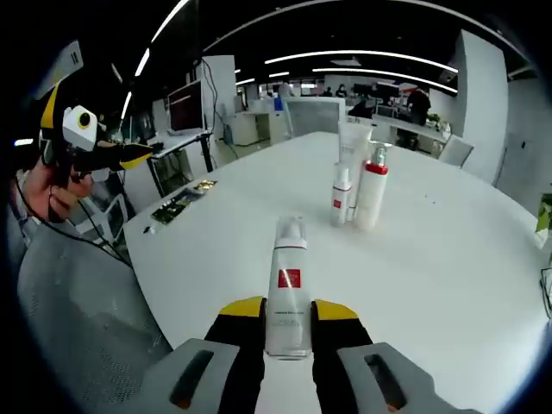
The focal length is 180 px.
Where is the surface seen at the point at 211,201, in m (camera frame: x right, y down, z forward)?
(-0.197, -0.039, 0.444)

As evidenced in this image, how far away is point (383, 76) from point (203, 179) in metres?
5.926

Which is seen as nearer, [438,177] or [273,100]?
[438,177]

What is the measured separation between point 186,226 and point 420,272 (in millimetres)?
471

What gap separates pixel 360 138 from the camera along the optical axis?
0.255 m

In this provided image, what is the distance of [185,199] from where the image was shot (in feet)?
1.516

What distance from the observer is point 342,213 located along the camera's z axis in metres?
0.316

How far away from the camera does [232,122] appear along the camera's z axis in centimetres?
342.0

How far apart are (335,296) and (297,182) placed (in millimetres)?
342

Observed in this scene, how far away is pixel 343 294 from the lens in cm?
22.7

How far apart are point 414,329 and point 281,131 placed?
10.123 ft

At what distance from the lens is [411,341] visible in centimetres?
15.0

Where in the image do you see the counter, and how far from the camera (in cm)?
(431, 259), 25.0 cm

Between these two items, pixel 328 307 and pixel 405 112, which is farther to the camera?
pixel 405 112

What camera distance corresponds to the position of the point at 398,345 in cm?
15.2

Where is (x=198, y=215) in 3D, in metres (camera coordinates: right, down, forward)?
(-0.210, -0.003, 0.398)

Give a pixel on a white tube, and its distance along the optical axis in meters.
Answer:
(287,289), 0.108 meters

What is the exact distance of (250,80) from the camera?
441.4 centimetres

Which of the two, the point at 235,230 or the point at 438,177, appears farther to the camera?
the point at 438,177
